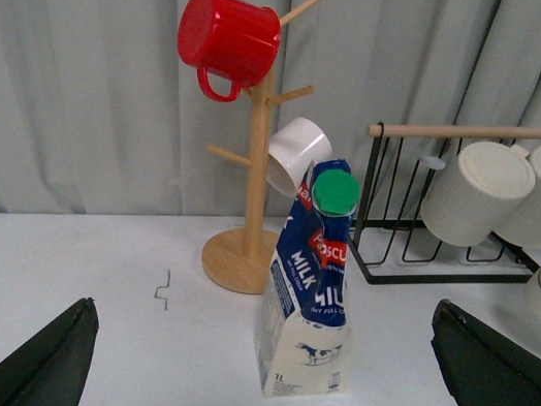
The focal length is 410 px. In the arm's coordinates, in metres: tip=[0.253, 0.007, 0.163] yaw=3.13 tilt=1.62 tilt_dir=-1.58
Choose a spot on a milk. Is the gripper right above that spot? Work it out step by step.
Milk: at (312, 292)
Where the gripper would land: below the picture
Offset right in the picture ≈ 0.065 m
Offset up in the picture ≈ 0.167 m
Picture right, in the arm's axes = (cos(yaw), sin(yaw)) = (cos(3.13), sin(3.13)) = (-1.000, 0.012)
Picture up, in the arm's axes = (-sin(yaw), cos(yaw)) = (-0.012, -1.000)
Move = offset right · picture right + offset up · picture up = 0.065 · (-1.000, 0.012) + 0.167 · (-0.012, -1.000) = (-0.067, -0.166) m
Target = tip + move = (0.253, 0.007) + (-0.067, -0.166) = (0.186, -0.159) m
Length of the move = √((-0.067)² + (-0.166)²) = 0.179 m
Lined up (within 0.02 m)? 0.179 ≥ 0.02, so no
